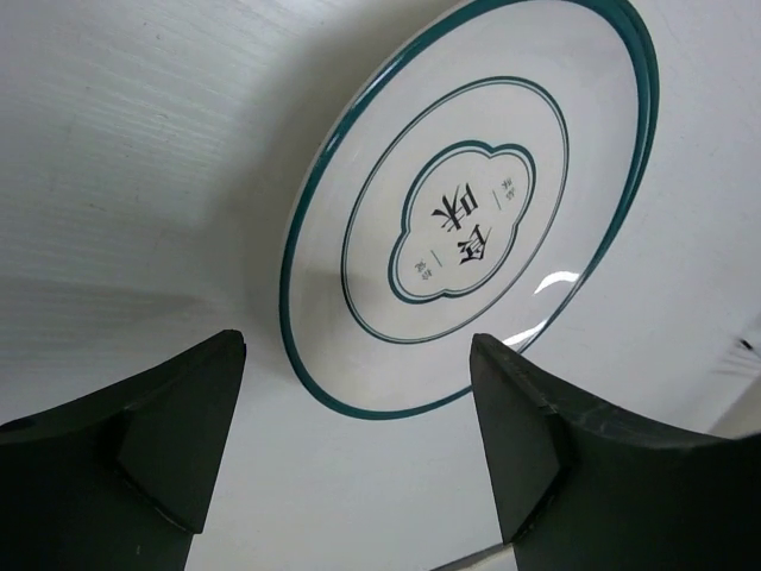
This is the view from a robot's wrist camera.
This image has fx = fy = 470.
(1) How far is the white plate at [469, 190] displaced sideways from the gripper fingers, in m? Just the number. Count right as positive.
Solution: 0.043
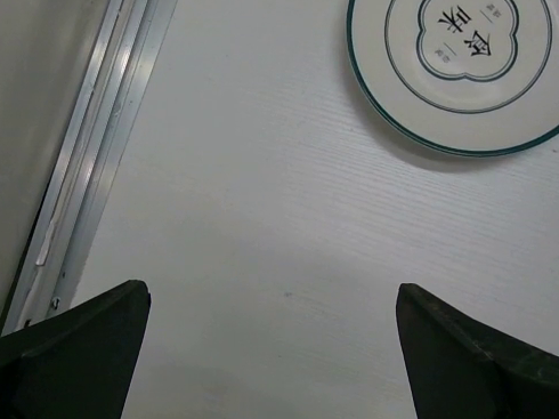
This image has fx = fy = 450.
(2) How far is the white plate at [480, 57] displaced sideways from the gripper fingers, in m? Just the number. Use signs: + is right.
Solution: 0.140
